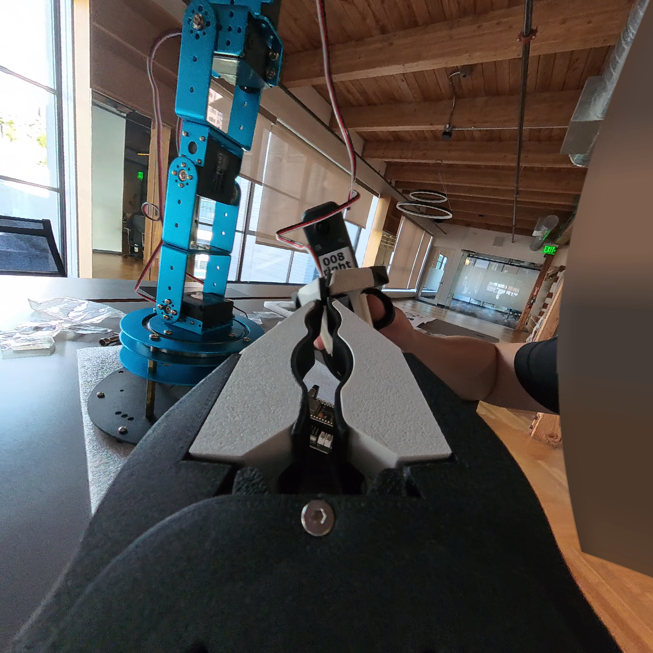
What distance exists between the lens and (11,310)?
1.220 ft

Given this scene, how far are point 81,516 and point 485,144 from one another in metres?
5.86

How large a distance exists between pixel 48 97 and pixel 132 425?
3.73 m

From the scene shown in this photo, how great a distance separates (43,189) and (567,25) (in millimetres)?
4586

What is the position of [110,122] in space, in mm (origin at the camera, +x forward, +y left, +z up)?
(2830, 2237, 2107)

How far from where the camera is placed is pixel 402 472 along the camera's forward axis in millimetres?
62

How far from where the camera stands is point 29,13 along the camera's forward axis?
2135 mm

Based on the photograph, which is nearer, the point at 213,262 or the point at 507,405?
the point at 213,262

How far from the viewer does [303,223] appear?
28.3 centimetres

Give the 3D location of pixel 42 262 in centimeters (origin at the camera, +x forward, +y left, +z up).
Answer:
(182.5, 189.5, 42.7)

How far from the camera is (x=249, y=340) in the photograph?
24.5cm

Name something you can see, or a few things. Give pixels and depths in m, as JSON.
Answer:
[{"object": "worktop", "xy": [38, 388], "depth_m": 0.244}]

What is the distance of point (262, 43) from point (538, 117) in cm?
442.3

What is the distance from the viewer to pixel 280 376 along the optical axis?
87 millimetres

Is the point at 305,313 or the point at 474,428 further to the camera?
the point at 305,313

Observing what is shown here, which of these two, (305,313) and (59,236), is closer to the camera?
(305,313)

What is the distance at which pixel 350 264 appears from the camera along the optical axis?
1.004 feet

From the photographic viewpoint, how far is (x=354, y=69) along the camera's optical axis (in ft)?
10.04
